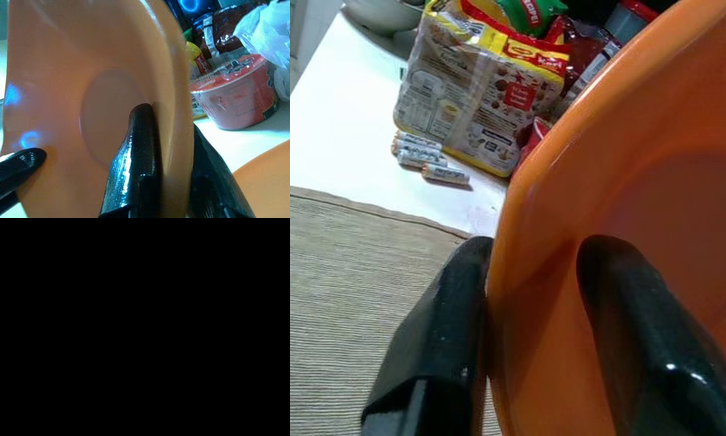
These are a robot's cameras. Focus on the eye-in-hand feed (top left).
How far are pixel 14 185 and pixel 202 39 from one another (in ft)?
1.30

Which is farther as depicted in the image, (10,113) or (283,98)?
(283,98)

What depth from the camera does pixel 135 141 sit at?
63mm

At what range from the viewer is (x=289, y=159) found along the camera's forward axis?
0.18 metres

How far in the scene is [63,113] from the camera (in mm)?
182

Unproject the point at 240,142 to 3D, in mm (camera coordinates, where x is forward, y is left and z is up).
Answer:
(267, -140, -51)

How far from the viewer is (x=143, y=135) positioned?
0.07 meters

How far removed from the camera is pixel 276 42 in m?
0.22

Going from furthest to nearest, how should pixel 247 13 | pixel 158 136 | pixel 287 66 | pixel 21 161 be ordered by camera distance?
pixel 247 13, pixel 287 66, pixel 21 161, pixel 158 136

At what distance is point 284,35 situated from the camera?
0.21 m

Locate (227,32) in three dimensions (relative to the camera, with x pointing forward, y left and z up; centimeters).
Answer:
(34.1, -15.6, 14.1)

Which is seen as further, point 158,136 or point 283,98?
point 283,98

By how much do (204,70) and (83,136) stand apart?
0.949ft

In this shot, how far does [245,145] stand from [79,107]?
22.5 cm

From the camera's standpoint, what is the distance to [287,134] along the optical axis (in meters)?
0.23

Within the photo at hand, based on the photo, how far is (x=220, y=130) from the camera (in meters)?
0.33

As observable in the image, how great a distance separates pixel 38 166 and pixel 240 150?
0.25 metres

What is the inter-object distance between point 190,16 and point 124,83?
1.458 ft

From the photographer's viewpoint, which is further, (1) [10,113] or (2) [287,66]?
(2) [287,66]

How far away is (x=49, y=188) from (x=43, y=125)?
2.39 inches

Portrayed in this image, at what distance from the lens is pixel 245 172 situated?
0.19 meters

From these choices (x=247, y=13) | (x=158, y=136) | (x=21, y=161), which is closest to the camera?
(x=158, y=136)

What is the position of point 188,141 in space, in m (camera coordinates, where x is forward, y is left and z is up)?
(0.057, -0.014, -0.011)
